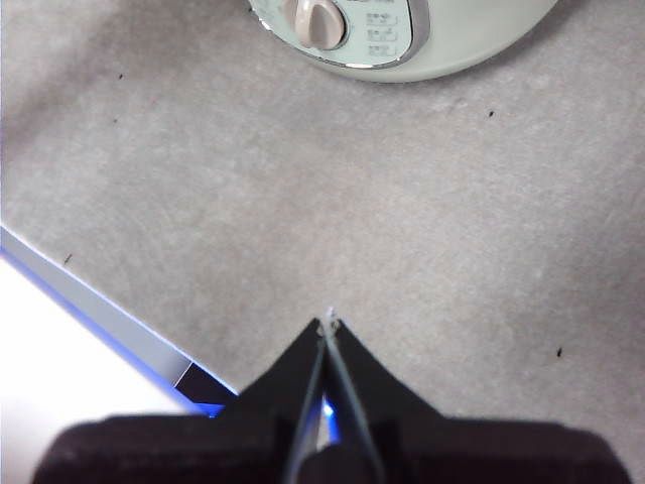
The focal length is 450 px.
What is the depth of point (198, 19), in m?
0.390
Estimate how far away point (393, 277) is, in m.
0.306
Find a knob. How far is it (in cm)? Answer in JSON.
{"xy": [316, 20], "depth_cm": 25.8}
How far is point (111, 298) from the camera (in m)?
0.335
